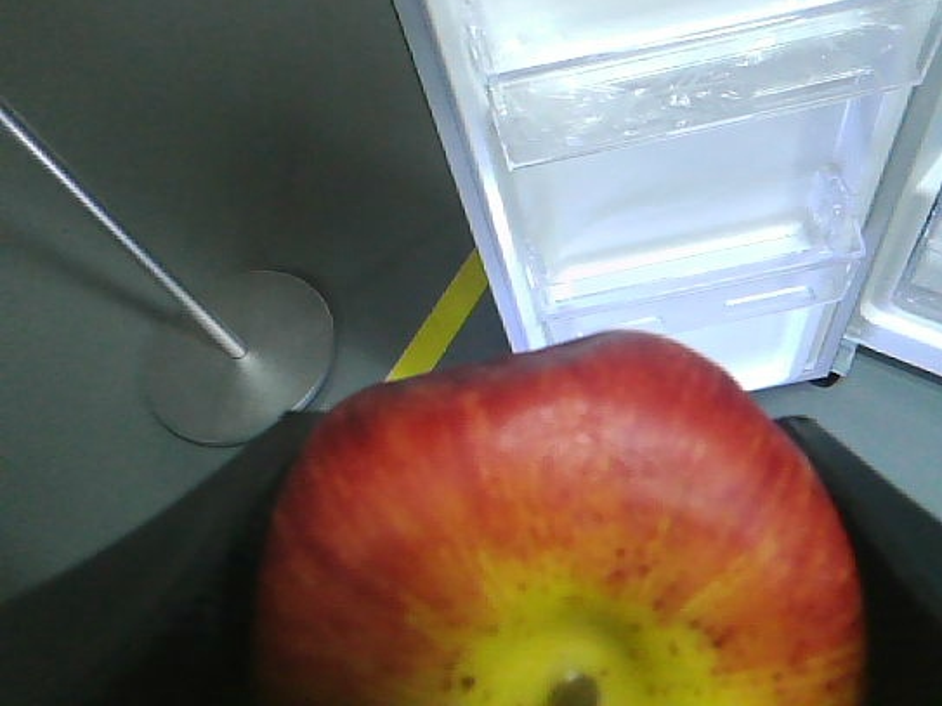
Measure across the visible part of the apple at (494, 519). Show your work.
True size ≈ 5.9 cm
Endpoints: (273, 519), (838, 519)
Size in the image = 838 − 273 = 565 px
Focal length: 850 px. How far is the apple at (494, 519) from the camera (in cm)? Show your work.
Depth = focal length × true size / size in the image = 850 × 5.9 / 565 = 8.9 cm
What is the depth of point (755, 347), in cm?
100.6
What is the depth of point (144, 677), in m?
0.07
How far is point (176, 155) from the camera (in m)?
1.55
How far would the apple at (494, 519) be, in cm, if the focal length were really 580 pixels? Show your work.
Depth = focal length × true size / size in the image = 580 × 5.9 / 565 = 6.1 cm
